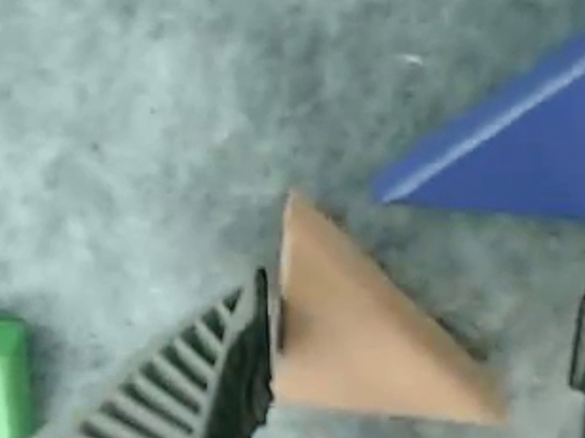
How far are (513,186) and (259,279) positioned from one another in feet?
0.116

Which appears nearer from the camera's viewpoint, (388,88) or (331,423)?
(388,88)

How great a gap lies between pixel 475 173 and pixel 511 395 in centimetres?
4.4

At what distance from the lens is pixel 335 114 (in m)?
0.108

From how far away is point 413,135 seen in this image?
10.9 centimetres

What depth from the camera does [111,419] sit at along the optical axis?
9.4 cm

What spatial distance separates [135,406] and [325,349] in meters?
0.031

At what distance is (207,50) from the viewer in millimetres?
104

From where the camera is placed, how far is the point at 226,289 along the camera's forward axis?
0.402 ft

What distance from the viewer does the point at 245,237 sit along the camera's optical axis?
0.118m

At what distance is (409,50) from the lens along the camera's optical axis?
0.103 m

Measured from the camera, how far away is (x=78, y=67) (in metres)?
0.106

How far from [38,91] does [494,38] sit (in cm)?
5.6

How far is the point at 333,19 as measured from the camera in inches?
4.00

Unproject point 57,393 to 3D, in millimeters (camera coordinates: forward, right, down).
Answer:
(134, -35, 26)

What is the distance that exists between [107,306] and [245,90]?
39 millimetres

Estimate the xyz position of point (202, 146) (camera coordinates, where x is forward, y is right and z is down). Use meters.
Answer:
(0.111, -0.012, -0.009)

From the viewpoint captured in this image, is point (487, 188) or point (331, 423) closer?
point (487, 188)

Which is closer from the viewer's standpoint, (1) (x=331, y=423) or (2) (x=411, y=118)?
(2) (x=411, y=118)

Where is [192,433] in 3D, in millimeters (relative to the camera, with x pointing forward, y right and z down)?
(94, -11, 23)
